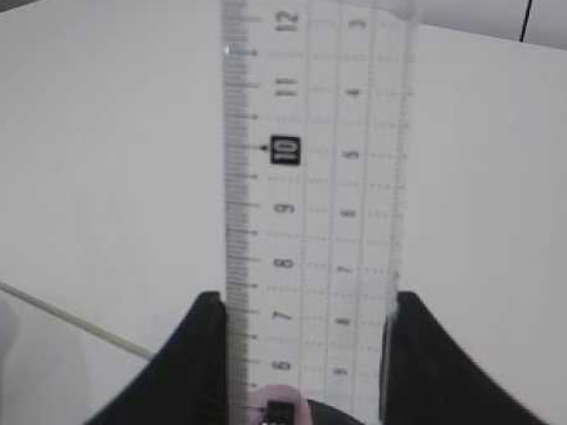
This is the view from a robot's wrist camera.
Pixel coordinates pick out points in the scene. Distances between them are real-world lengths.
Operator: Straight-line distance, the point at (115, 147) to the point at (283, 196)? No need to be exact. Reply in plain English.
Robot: Roughly 416 mm in a straight line.
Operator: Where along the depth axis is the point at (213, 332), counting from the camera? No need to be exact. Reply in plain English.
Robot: Maybe 101 mm.
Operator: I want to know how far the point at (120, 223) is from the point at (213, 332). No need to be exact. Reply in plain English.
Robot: It comes to 332 mm.
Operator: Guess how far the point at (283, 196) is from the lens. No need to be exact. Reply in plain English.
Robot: I'd say 110 mm.
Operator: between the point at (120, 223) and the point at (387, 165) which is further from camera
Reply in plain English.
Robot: The point at (120, 223) lies farther out.
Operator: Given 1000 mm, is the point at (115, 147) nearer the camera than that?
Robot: yes
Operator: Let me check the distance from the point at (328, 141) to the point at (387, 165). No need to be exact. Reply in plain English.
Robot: Somewhere around 11 mm.
